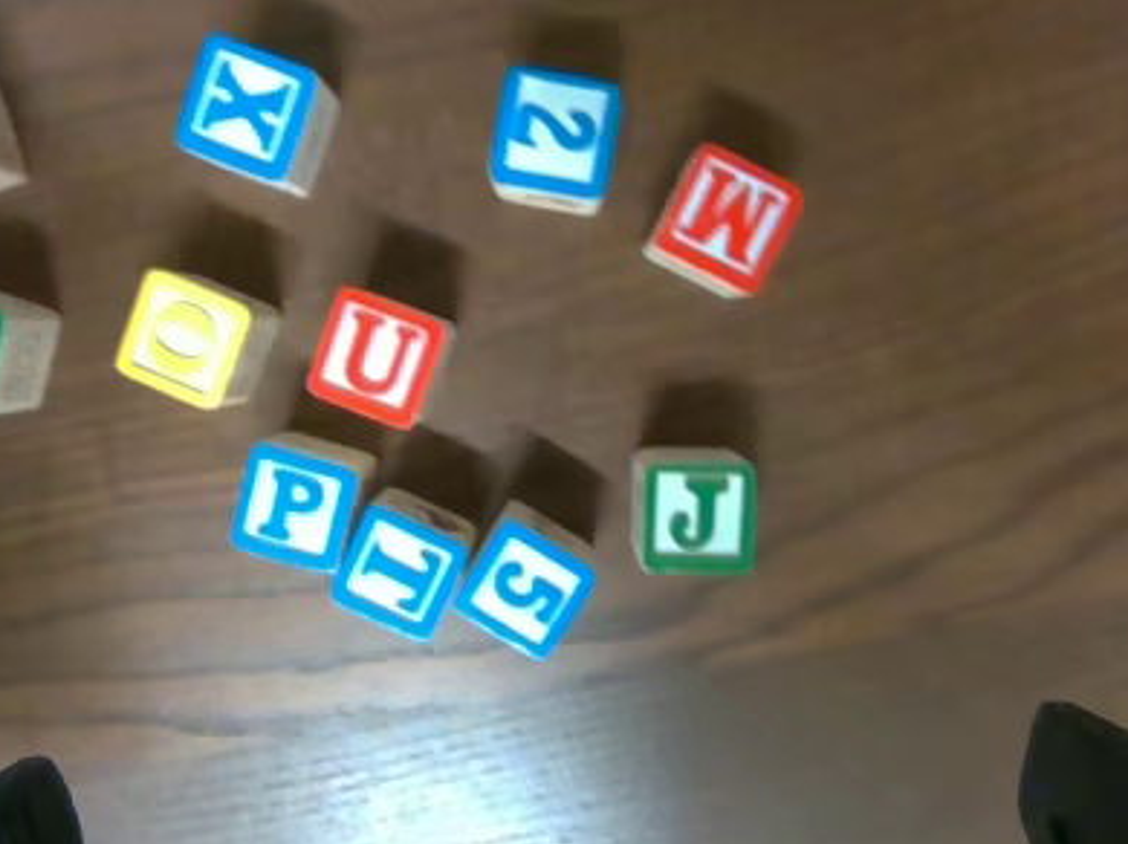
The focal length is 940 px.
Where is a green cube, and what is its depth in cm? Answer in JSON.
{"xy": [695, 484], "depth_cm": 25.1}
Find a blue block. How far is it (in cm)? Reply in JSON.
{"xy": [530, 585], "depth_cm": 25.7}
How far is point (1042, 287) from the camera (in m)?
0.27
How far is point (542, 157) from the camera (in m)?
0.24
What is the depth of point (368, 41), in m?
0.27
